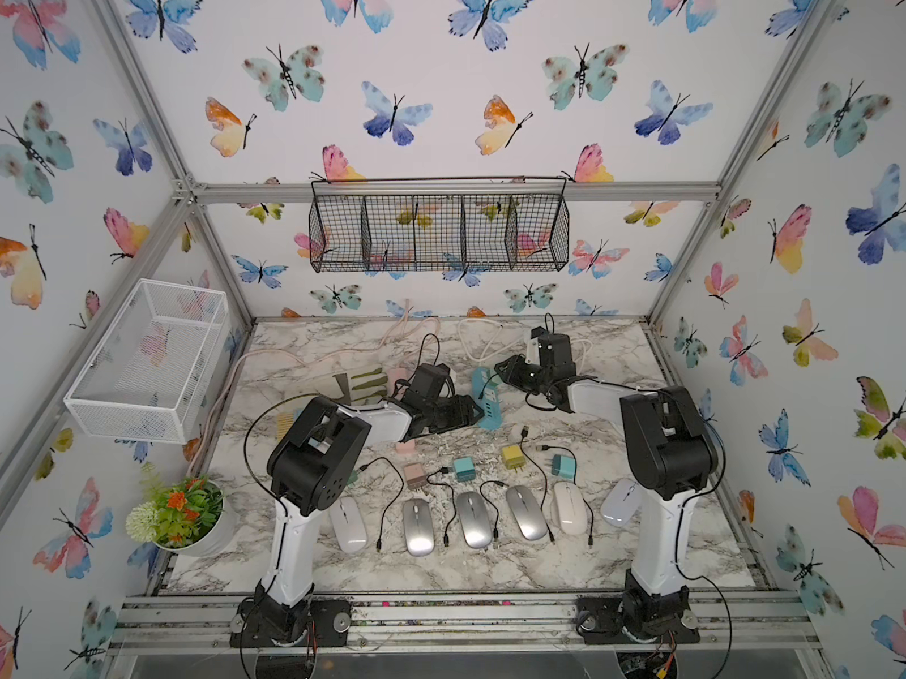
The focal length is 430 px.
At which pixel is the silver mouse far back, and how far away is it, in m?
(526, 515), 0.867 m
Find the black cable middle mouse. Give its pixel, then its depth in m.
(496, 533), 0.852 m
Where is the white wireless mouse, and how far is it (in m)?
(349, 519), 0.855 m
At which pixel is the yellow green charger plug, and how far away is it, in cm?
(514, 459), 94.4 cm
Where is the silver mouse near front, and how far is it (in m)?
(419, 532), 0.836 m
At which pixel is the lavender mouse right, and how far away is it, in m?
(623, 498), 0.881 m
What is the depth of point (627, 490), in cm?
89.0
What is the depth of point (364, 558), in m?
0.83
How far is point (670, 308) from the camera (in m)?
1.21
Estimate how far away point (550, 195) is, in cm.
94.2
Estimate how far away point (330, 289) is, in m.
1.20
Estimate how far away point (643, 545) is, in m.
0.64
